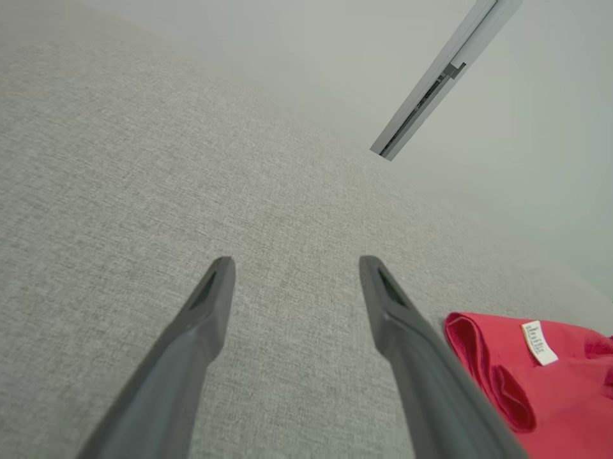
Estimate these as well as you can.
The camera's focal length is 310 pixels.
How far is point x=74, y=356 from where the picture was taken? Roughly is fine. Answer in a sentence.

From where the picture was taken, point x=74, y=356 is about 112 mm away.

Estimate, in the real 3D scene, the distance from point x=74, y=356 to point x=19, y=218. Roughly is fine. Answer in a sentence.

In the real scene, point x=74, y=356 and point x=19, y=218 are separated by 70 mm, point to point.

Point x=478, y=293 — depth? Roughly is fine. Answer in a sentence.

From the viewpoint of this photo, point x=478, y=293 is 274 mm away.

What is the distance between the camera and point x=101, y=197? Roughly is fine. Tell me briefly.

Point x=101, y=197 has a depth from the camera of 161 mm.

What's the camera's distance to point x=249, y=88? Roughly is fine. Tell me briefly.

The camera's distance to point x=249, y=88 comes out to 372 mm.

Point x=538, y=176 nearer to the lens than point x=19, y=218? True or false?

false

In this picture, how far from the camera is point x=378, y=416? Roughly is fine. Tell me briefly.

The range from the camera to point x=378, y=416 is 152 mm.

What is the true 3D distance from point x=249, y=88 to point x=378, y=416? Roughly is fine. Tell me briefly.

The distance from point x=249, y=88 to point x=378, y=416 is 356 mm.

